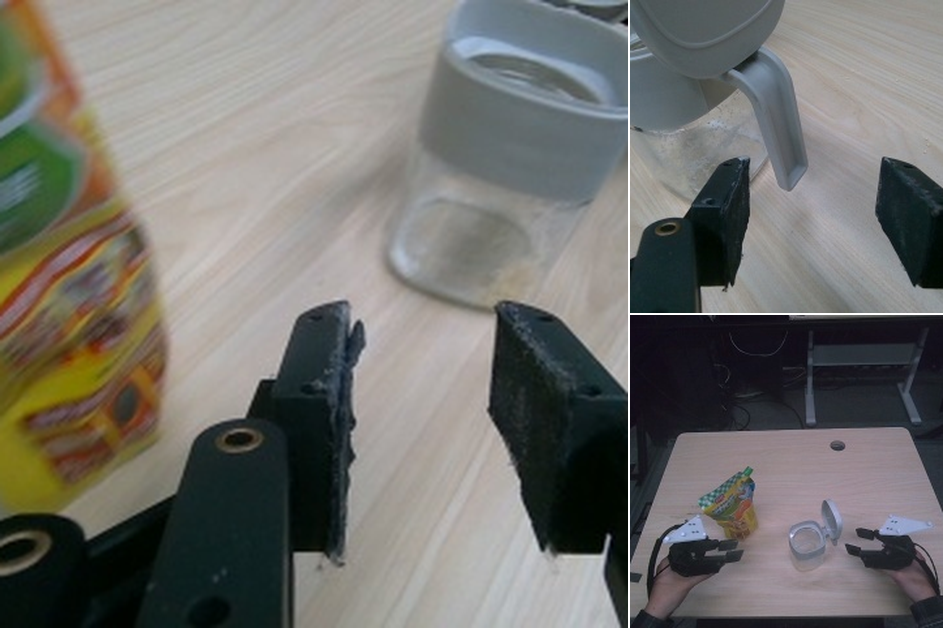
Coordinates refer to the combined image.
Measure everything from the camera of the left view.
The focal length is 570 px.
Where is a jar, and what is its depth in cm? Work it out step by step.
Location: (522, 145)
Edge pixels: (422, 116), (610, 171)
Span in the image = sqrt((610 - 422)**2 + (171 - 116)**2) = 196 px
Actual span ~ 6.8 cm
Distance from the camera = focal length * actual span / span in the image = 570 * 6.8 / 196 = 19.8 cm
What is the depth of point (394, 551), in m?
0.183
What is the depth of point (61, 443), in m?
0.151
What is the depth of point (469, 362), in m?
0.236
